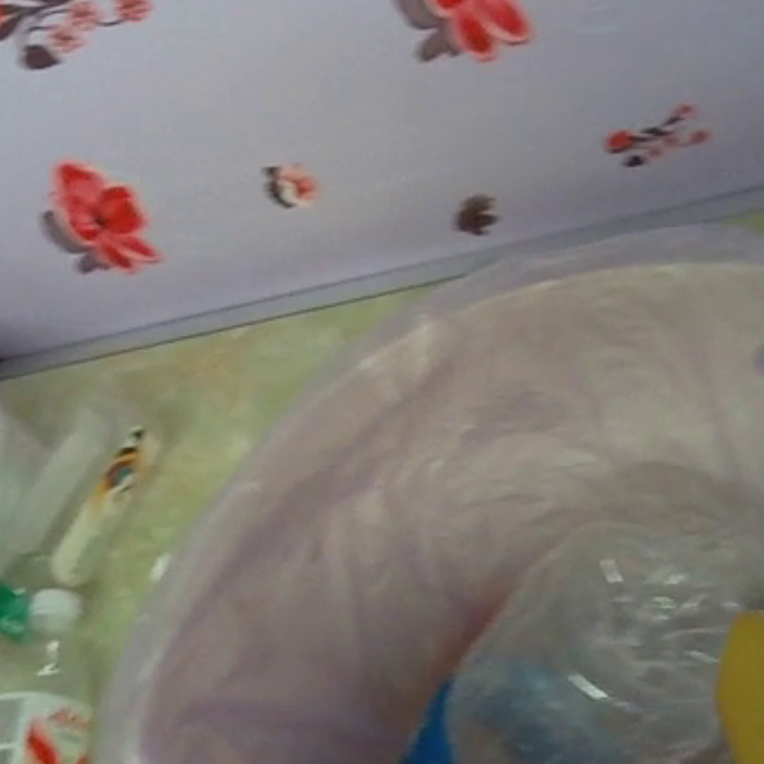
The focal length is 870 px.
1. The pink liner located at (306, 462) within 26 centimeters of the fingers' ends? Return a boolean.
True
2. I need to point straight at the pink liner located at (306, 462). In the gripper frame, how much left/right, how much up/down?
Right by 0.4 centimeters, down by 8.2 centimeters
